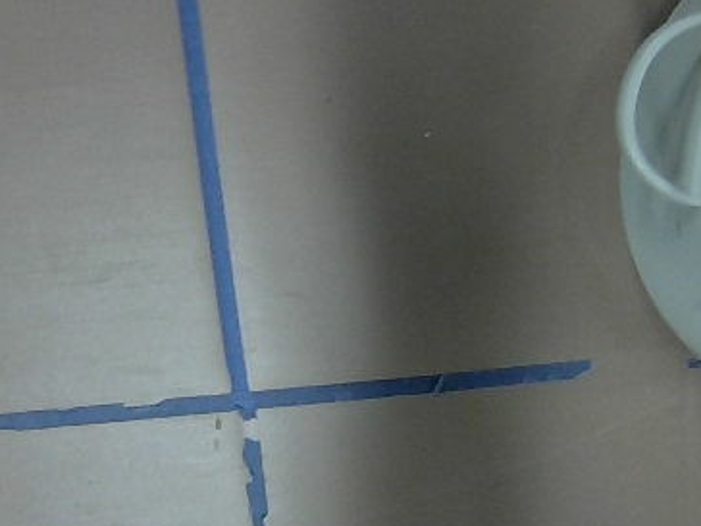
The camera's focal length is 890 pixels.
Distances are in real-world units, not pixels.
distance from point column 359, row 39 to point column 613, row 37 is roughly 12.4 centimetres
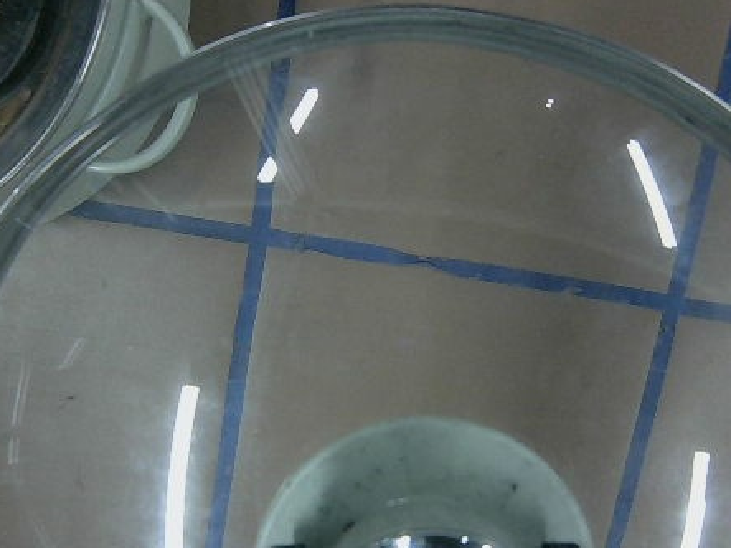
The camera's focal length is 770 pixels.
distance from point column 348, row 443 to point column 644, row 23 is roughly 34.2 centimetres
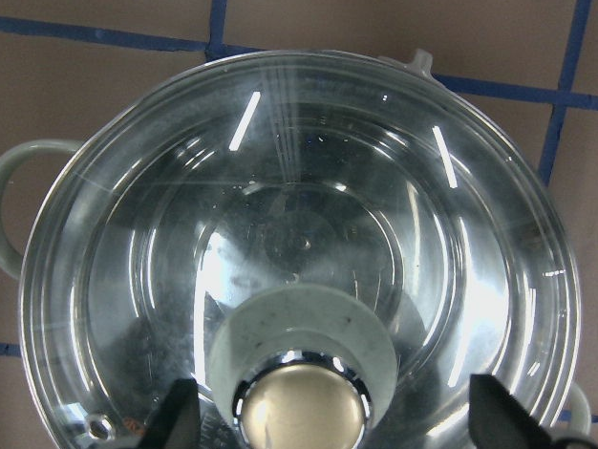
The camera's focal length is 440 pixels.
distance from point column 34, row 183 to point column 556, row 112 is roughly 37.0 centimetres
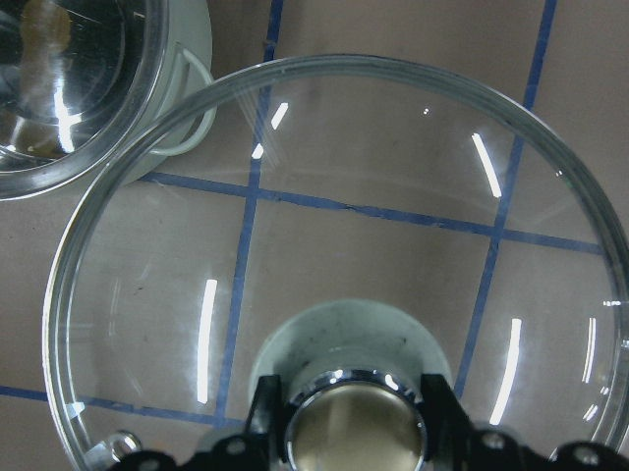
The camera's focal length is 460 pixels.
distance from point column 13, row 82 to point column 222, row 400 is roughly 34.0 centimetres
